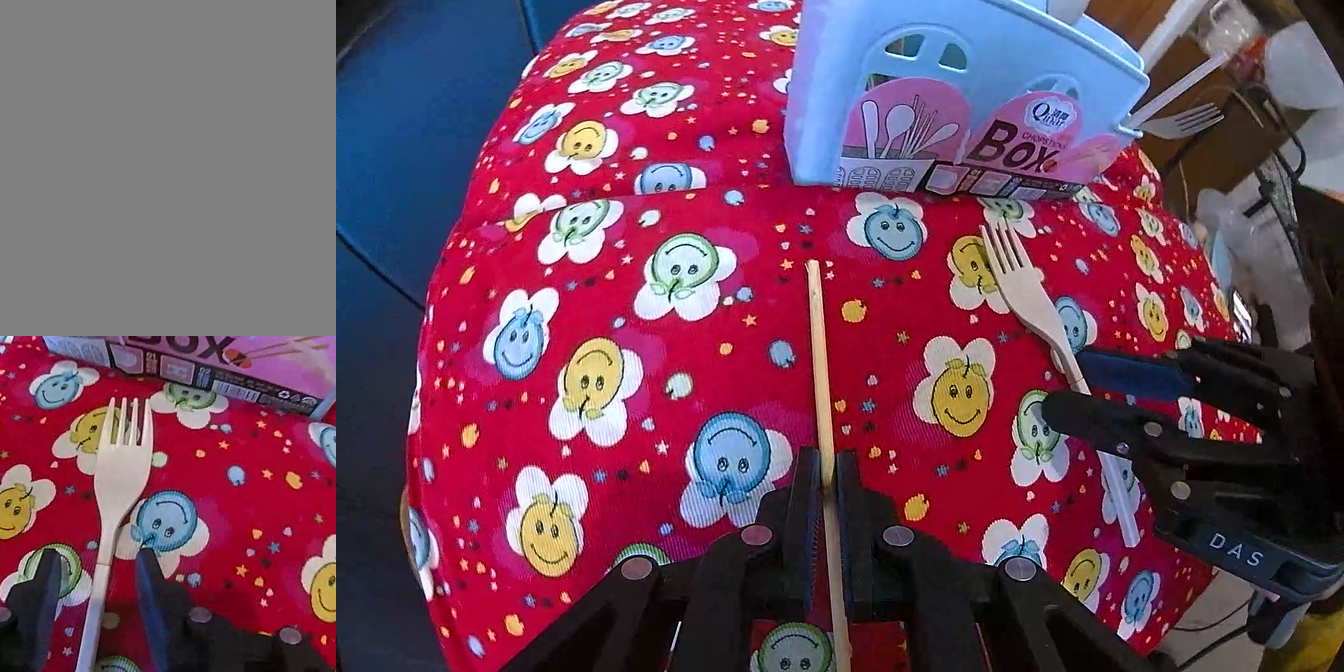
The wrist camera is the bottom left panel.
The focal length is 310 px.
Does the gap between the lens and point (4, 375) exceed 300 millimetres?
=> no
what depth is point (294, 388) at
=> 143 millimetres
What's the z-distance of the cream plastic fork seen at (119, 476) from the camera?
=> 136 millimetres
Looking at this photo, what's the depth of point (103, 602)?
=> 117 millimetres
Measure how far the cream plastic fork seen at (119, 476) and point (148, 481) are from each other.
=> 13 millimetres
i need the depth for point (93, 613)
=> 114 millimetres
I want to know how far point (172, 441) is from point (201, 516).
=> 38 millimetres
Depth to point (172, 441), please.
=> 145 millimetres
